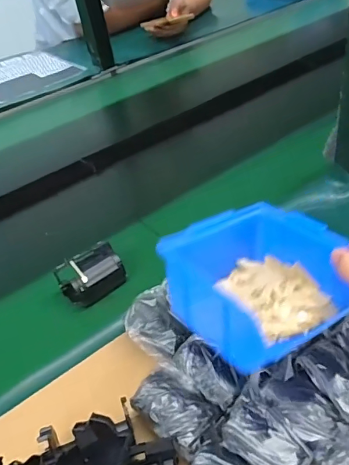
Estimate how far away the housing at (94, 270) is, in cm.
51.1
